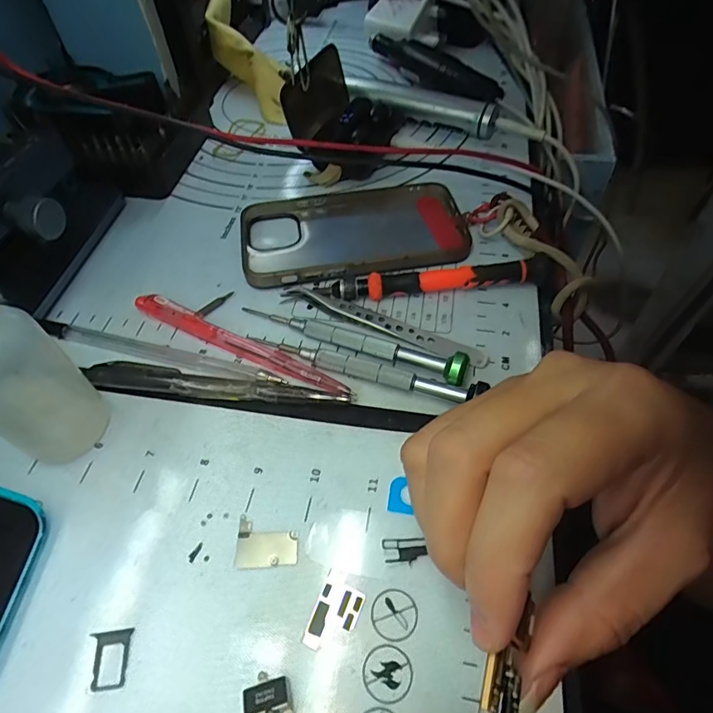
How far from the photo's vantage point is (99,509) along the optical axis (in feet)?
0.656

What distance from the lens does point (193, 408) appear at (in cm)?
22.8

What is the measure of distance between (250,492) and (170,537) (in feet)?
0.116

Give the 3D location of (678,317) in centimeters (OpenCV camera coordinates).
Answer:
(47.9, -5.7, 70.5)

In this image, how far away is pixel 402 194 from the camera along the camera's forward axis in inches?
12.23

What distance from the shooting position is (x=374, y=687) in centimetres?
16.1

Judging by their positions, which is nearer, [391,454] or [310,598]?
[310,598]

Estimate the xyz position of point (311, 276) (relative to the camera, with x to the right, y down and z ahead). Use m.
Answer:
(-0.025, -0.045, 0.265)

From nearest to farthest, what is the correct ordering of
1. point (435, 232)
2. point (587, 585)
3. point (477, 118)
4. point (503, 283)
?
point (587, 585) → point (503, 283) → point (435, 232) → point (477, 118)

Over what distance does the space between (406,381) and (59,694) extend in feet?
0.567

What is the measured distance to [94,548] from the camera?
0.624 feet

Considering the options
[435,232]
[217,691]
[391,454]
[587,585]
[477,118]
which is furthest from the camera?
[477,118]

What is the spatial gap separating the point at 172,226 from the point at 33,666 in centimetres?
24.1

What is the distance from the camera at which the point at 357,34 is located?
46.1cm

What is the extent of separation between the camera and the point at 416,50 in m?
0.406

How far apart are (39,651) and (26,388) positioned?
0.312 ft

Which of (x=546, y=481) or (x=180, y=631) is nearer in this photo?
(x=546, y=481)

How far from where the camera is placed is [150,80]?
1.104 ft

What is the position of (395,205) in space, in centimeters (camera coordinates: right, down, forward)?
(2.5, -9.9, 30.9)

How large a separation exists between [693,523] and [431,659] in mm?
96

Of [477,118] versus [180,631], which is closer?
[180,631]

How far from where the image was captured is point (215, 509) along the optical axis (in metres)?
0.198

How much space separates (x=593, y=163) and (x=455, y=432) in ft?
1.077
